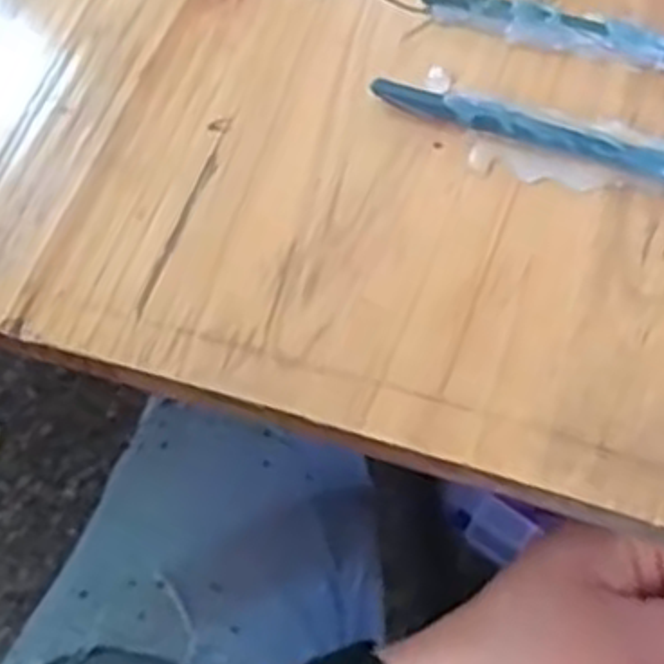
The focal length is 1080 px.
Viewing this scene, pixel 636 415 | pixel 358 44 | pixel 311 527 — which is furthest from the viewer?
pixel 311 527

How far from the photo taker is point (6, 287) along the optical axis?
1.160ft

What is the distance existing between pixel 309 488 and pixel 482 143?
33.9 centimetres

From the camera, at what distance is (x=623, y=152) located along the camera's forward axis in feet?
1.125

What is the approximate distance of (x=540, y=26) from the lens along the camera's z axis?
14.61 inches

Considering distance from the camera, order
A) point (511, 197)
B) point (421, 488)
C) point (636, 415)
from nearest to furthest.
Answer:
point (636, 415)
point (511, 197)
point (421, 488)

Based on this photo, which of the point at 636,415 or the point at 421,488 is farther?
the point at 421,488

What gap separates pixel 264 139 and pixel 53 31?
3.86 inches

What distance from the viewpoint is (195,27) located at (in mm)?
394

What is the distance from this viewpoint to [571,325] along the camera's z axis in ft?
1.070

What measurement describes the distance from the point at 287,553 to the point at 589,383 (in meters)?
0.318

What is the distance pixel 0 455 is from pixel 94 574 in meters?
0.587

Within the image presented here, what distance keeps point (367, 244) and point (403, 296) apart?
0.023 meters

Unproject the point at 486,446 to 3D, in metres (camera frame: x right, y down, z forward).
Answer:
(0.045, 0.033, 0.313)

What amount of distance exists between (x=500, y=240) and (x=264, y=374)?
86 mm

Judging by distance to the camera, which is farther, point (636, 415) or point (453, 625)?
point (453, 625)

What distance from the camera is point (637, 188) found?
342 mm

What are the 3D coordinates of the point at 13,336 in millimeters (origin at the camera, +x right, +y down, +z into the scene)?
(-98, 0, 346)

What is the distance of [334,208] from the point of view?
0.353m

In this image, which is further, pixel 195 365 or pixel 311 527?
pixel 311 527

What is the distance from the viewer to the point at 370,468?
28.42 inches

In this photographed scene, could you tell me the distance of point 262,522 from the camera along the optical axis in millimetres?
606

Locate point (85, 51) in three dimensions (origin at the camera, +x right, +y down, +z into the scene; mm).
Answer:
(-90, -104, 396)
